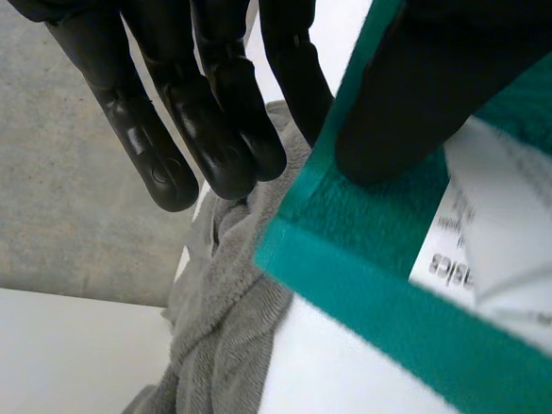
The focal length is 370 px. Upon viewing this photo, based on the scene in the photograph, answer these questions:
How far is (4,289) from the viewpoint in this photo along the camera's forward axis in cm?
53.1

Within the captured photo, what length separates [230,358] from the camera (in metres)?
0.27

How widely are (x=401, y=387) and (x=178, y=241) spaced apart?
1.677ft

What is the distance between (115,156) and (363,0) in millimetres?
422

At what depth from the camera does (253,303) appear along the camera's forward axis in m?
0.27

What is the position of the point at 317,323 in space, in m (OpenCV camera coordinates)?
(0.026, 0.072, 0.230)

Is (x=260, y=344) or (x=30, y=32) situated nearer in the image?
(x=260, y=344)

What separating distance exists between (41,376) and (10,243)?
21.5cm

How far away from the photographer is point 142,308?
607 mm

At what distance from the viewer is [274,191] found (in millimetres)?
263

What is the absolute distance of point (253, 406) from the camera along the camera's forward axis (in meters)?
0.27

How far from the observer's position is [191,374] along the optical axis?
31.6 centimetres

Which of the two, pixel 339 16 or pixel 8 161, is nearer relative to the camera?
pixel 339 16

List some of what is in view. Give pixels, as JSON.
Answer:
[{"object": "white label", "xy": [496, 247]}]

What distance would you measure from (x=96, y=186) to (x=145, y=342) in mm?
244

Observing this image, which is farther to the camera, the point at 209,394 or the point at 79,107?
the point at 79,107

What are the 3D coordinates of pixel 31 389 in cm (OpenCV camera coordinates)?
(-27.2, 20.4, 40.7)

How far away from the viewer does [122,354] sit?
499 mm
